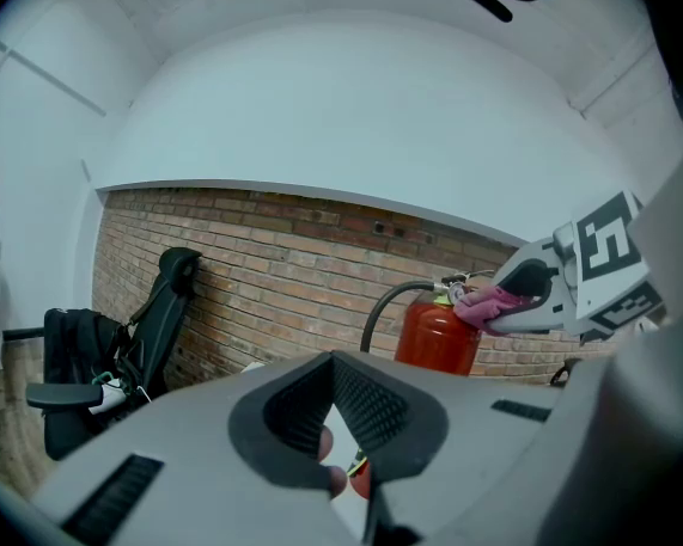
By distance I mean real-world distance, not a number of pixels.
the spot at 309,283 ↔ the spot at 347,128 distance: 58 centimetres
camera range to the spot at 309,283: 67 centimetres
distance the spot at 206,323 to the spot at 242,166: 69 centimetres
